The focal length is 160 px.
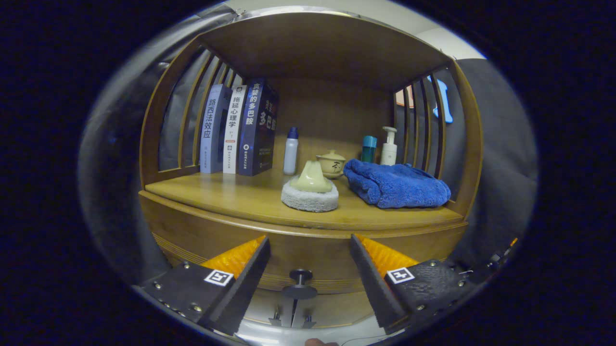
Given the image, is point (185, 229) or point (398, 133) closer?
point (185, 229)

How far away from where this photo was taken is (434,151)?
0.894 feet

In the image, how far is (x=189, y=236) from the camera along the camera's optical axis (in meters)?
0.14

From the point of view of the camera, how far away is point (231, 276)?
0.214 ft

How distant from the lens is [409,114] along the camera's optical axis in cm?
35.3

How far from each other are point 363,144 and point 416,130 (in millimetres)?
157

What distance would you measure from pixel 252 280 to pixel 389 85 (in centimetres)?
60.7

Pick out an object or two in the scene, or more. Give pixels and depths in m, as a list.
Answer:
- pump bottle (388,146): 0.400 m
- white bottle (290,151): 0.385 m
- teal container (368,148): 0.397 m
- folded blue towel (394,185): 0.196 m
- lidded cup (331,163): 0.379 m
- pale handle (312,179): 0.193 m

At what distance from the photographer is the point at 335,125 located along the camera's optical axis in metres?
0.47

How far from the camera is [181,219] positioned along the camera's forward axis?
0.14 metres

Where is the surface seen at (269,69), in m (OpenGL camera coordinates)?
(-0.133, 0.395, -0.361)

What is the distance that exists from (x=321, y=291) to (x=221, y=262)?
0.465 ft

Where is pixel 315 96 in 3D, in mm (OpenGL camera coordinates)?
(12, 308, -446)

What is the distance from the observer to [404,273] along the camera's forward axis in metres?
0.06

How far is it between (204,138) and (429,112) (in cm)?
53.0

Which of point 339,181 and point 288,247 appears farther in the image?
point 339,181

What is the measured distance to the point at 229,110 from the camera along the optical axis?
11.78 inches

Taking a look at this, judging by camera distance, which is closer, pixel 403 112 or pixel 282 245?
pixel 282 245
